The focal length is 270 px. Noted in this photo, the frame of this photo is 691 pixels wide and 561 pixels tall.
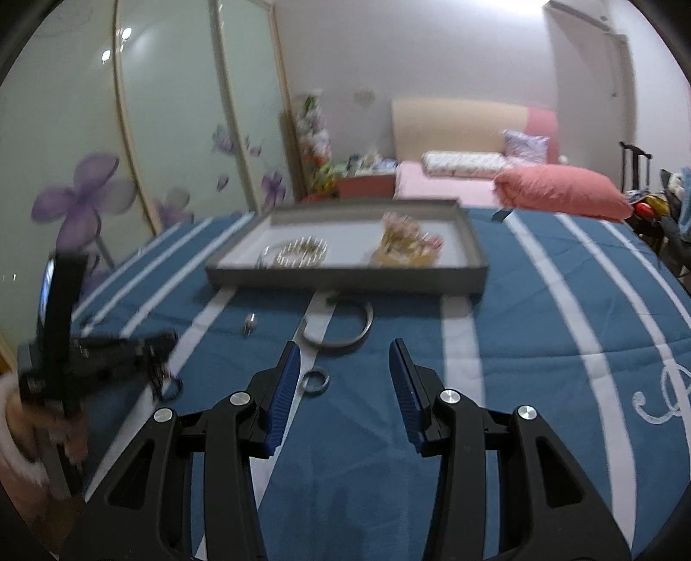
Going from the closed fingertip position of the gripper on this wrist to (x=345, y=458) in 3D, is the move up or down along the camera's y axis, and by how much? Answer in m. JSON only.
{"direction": "down", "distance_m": 0.073}

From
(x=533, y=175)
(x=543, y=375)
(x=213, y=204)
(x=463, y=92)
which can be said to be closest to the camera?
(x=543, y=375)

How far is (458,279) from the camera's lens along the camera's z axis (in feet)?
0.766

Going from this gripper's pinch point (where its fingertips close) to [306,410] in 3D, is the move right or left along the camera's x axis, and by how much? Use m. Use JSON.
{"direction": "left", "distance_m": 0.028}

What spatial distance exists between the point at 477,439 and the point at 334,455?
4.58 inches

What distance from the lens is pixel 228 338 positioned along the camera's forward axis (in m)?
0.241

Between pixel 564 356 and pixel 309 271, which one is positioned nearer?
pixel 564 356

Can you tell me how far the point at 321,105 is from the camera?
193.5cm

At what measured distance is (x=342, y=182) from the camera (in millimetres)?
1968

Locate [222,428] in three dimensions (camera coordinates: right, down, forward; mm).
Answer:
(-35, 42, 60)

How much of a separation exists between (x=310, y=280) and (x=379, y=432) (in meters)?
0.168

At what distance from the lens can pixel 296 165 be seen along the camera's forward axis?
223.6 cm

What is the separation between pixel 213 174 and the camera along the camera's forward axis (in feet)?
4.184

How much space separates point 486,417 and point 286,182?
224.3cm

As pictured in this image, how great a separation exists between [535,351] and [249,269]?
29.4cm

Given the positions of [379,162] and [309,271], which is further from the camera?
[379,162]

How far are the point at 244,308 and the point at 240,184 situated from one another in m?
1.506

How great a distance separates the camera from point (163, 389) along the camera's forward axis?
190mm

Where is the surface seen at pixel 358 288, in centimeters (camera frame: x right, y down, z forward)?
(1.3, 0.8, 26.6)

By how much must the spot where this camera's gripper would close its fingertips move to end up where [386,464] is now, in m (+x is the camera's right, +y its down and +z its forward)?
(0.023, 0.074, 0.001)

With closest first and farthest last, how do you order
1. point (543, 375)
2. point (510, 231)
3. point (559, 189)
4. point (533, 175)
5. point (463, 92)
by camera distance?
point (543, 375) → point (510, 231) → point (559, 189) → point (533, 175) → point (463, 92)

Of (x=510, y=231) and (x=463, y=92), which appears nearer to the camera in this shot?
(x=510, y=231)

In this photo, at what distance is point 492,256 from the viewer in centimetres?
29.7

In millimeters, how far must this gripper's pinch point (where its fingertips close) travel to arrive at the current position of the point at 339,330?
105

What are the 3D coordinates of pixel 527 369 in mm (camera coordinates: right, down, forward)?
(140, 69, 163)

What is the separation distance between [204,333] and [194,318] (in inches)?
1.40

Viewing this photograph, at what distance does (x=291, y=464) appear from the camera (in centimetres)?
13.7
